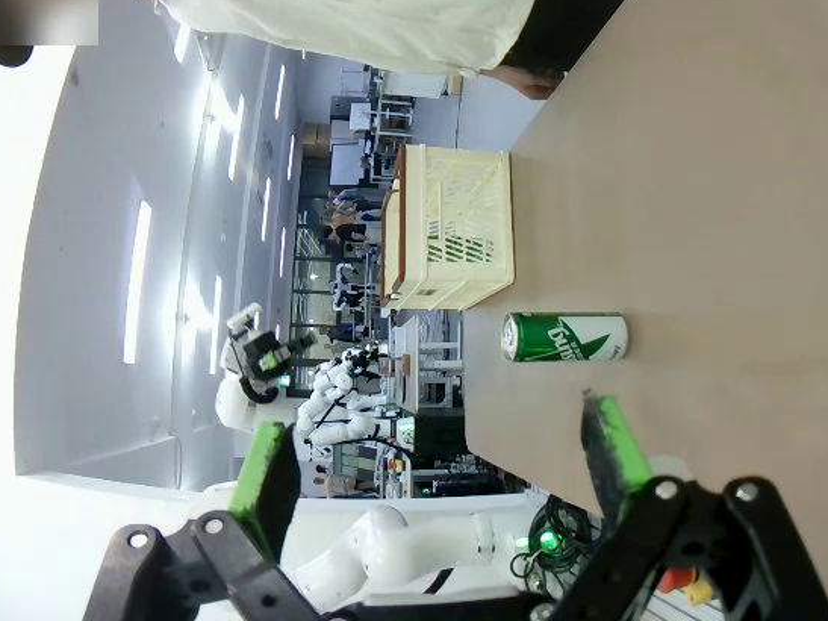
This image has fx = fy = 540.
What's the grasp width for the green can?
[A] 5.0 centimetres
[B] 10.4 centimetres
A
How long does the green can measure from end to end?
[A] 14.3 centimetres
[B] 2.5 centimetres
[C] 4.4 centimetres
[D] 8.0 centimetres
A
